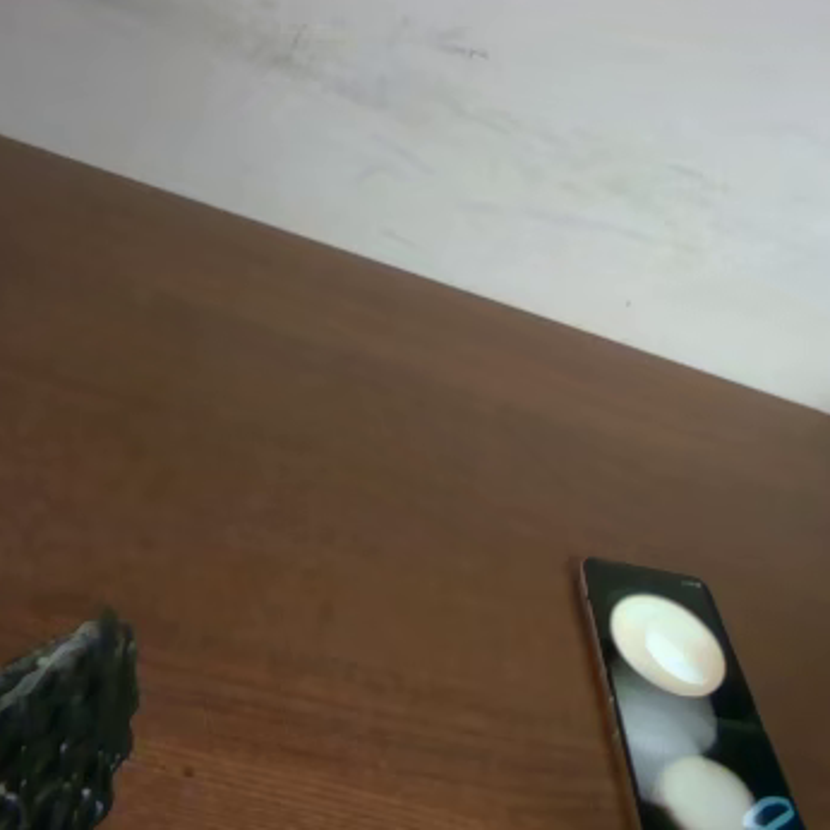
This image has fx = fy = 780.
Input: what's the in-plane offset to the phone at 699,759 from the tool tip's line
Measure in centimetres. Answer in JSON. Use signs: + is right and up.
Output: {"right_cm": 7.4, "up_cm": -19.0}
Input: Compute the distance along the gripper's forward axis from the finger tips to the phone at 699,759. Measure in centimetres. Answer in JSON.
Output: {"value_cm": 14.2}
